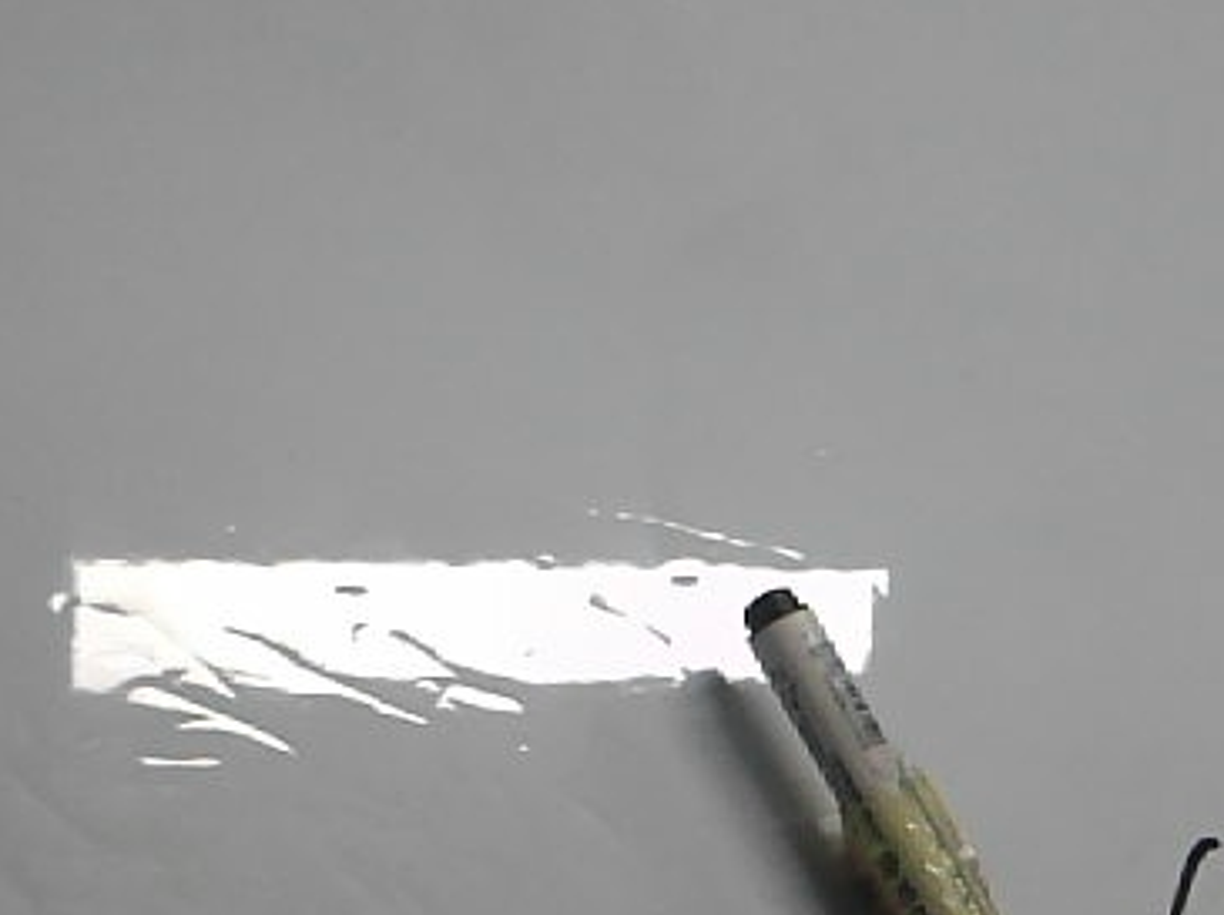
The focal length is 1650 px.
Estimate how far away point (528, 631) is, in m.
0.35
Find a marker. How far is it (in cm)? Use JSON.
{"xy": [903, 836], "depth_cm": 33.9}
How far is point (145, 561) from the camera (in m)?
0.33
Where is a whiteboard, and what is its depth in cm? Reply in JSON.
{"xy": [1088, 303], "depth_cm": 44.6}
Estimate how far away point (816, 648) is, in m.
0.35
